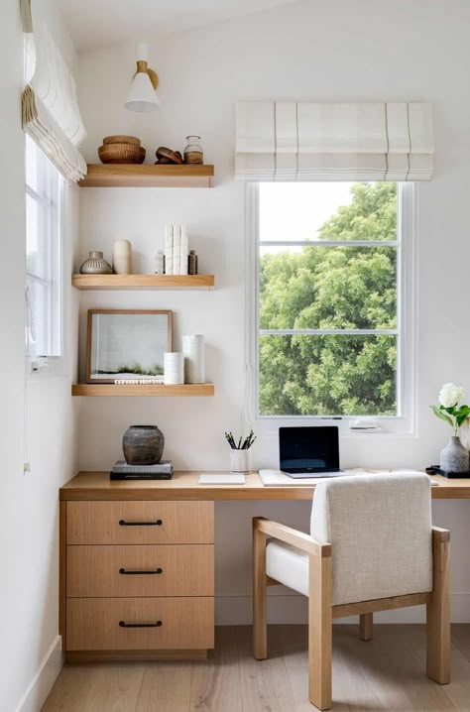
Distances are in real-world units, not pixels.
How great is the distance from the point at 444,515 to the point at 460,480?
392mm

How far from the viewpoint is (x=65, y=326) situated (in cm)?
308

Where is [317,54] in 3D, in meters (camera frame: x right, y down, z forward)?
(0.41, -1.49, 3.41)

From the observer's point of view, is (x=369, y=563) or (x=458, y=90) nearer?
(x=369, y=563)

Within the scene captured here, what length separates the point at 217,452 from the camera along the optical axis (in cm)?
341

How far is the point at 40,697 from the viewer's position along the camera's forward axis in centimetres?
255

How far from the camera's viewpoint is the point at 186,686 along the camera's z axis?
2.73 meters

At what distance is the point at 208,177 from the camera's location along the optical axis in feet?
10.6

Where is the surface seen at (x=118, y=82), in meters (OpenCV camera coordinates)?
(-0.57, -1.33, 3.38)

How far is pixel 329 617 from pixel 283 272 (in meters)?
1.67

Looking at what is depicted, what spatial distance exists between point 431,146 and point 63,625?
108 inches

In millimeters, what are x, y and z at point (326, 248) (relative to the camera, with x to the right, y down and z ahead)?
(461, -541, 3480)

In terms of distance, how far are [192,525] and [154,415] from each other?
679 millimetres

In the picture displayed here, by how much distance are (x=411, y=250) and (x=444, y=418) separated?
0.85 meters

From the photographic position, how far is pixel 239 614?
3.40 metres

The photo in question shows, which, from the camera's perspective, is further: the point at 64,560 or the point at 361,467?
the point at 361,467

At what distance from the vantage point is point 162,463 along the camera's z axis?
323 cm

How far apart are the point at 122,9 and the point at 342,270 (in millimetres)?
1564

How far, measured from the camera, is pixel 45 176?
2.86 m

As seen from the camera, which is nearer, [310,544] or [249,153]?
[310,544]

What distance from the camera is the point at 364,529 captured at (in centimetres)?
257
